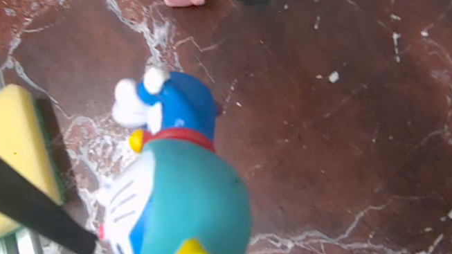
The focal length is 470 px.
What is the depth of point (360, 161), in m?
0.218
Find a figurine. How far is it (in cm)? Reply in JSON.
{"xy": [174, 226], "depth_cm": 7.9}
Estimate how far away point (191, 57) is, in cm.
26.4
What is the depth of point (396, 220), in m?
0.205
